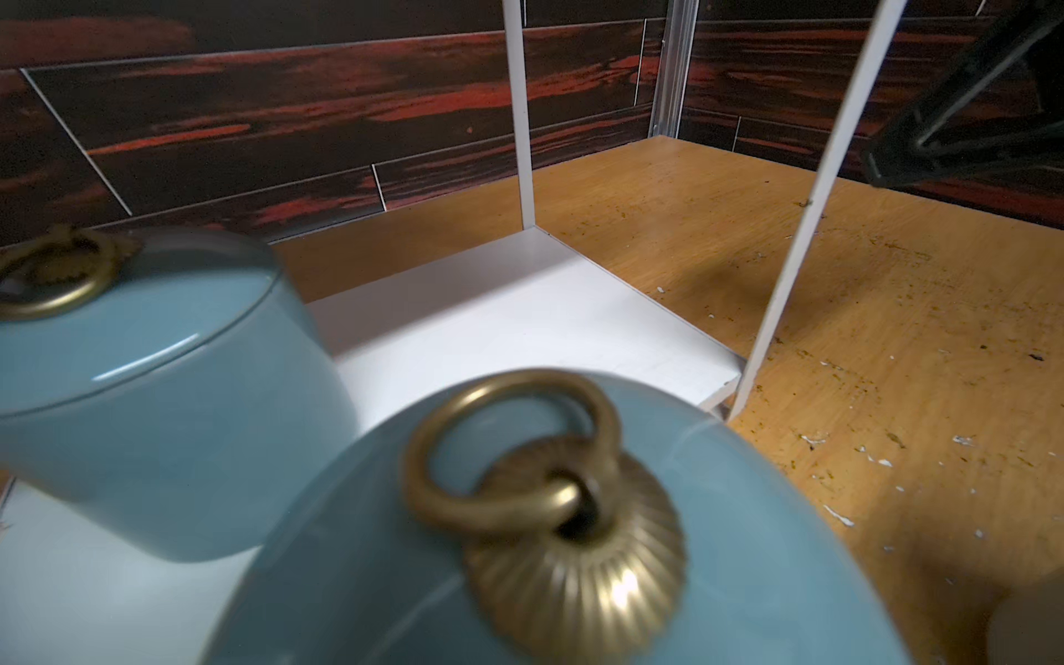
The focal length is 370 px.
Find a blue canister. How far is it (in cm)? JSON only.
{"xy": [175, 405], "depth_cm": 8.9}
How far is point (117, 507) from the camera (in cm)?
9.7
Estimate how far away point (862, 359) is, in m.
0.233
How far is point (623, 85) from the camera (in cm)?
59.9
